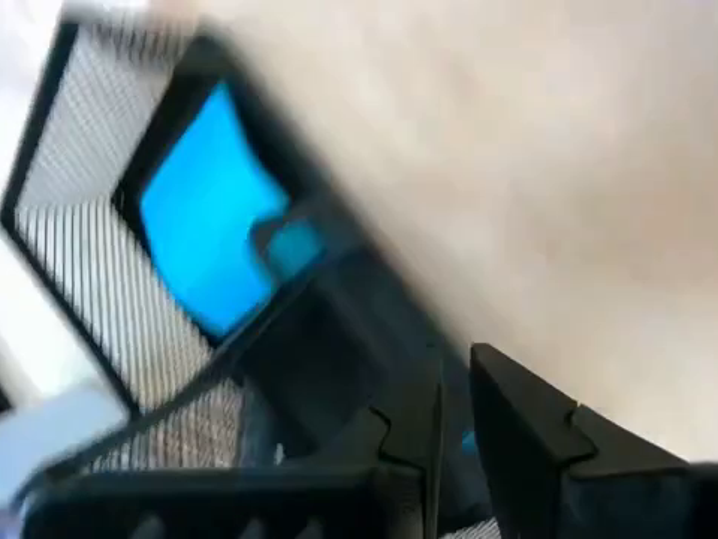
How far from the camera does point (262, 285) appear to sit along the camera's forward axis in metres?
0.187

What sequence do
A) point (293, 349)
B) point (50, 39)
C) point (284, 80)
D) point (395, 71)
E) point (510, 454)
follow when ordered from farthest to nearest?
point (50, 39), point (293, 349), point (284, 80), point (395, 71), point (510, 454)

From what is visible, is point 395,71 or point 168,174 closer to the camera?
point 395,71

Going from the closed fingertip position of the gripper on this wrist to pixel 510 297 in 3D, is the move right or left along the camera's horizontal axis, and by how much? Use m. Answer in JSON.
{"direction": "right", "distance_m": 0.024}

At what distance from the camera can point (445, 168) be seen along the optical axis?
0.480 ft

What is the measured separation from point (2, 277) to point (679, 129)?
15.40 inches

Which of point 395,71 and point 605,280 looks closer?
point 605,280

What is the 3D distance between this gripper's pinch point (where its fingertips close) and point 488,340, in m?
0.045

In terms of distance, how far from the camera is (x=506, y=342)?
5.68 inches

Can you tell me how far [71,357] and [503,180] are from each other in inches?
11.70

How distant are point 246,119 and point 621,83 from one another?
126mm

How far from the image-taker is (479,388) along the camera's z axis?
9.0 centimetres

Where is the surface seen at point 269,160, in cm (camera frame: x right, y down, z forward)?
(-3.2, -3.9, 17.9)

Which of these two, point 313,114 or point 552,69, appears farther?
point 313,114

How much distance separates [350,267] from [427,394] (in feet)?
0.309

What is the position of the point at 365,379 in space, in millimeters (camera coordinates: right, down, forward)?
(3, 41, 181)

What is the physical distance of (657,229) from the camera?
11.6 centimetres

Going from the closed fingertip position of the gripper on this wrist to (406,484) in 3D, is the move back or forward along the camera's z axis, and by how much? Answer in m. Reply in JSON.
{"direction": "back", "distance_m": 0.061}

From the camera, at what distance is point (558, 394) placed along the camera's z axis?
0.074m

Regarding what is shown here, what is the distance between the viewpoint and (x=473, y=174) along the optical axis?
0.465ft

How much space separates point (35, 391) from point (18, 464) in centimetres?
12.1

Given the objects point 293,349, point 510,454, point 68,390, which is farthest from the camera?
point 68,390

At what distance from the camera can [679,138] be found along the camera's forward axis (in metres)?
0.110

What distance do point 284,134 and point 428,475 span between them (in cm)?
13.7

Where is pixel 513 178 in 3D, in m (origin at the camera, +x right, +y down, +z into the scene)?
(0.045, -0.026, 0.135)

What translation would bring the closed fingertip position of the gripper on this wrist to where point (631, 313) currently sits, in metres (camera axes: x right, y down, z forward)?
(0.052, -0.008, 0.014)

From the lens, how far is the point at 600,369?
0.428ft
